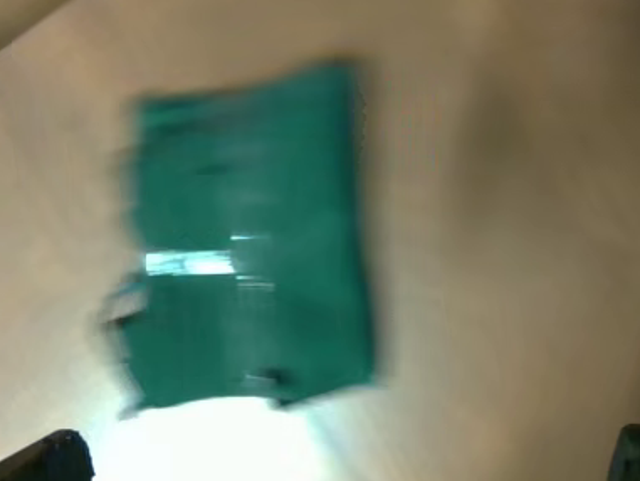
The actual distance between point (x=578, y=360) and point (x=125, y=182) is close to 28.1 centimeters.
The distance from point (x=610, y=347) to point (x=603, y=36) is 17.2 centimeters.
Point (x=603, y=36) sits 29.8 centimeters from the camera.
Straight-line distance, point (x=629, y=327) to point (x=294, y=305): 18.7 centimeters.
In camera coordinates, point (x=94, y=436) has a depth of 33.2 centimeters.
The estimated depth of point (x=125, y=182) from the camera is 32.6 centimeters.
